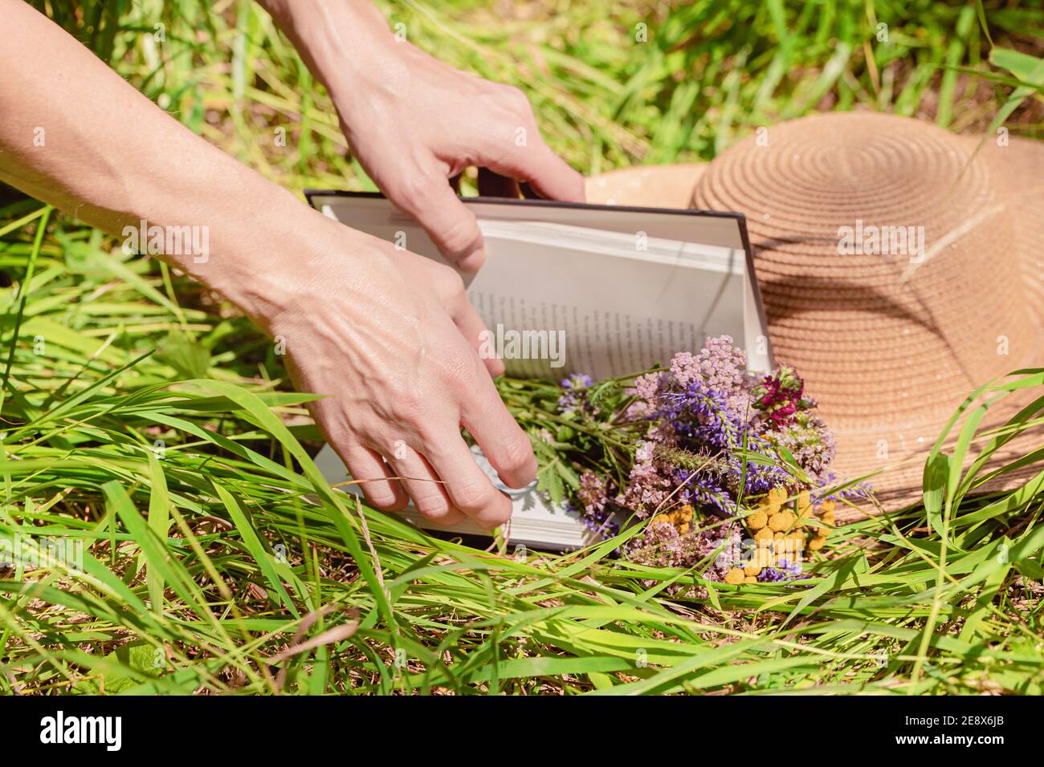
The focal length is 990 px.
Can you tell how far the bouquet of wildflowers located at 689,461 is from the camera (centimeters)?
Approximately 39.5cm.
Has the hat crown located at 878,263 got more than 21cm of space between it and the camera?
Yes.
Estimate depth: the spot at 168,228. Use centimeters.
Approximately 39.2cm.
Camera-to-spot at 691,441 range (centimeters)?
Approximately 41.2cm.
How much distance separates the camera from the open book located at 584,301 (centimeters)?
Approximately 45.7cm.
